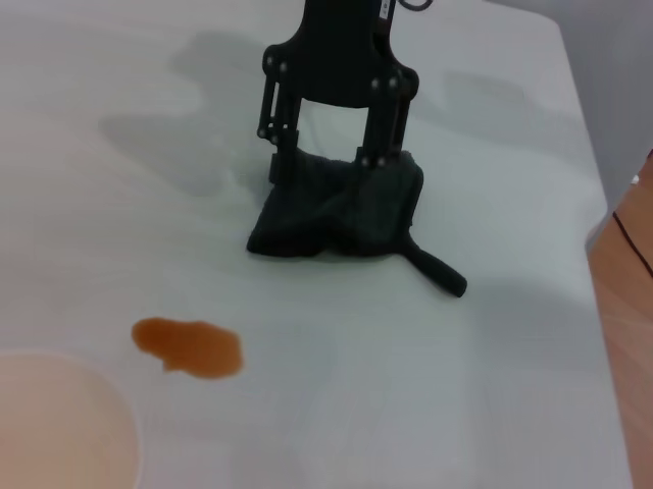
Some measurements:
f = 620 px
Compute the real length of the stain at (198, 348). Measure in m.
About 0.050 metres, I think.
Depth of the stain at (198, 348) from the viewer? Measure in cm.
I'd say 30.8 centimetres.
